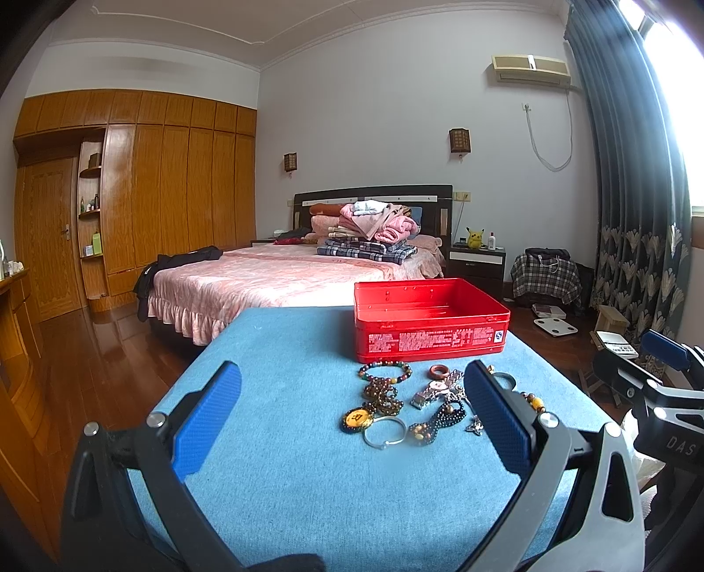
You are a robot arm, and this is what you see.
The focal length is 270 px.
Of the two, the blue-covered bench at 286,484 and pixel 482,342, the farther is pixel 482,342.
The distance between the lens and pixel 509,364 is 0.35 meters.
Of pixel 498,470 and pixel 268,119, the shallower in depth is pixel 498,470.
